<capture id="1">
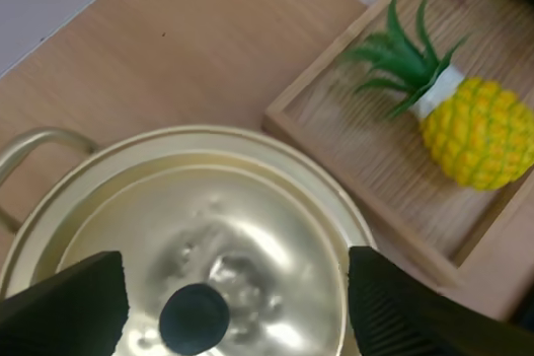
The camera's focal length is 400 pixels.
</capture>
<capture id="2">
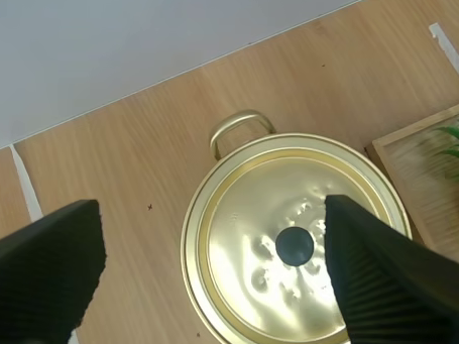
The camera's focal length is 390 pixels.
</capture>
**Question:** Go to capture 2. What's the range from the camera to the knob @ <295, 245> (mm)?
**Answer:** The distance from the camera to the knob @ <295, 245> is 284 millimetres.

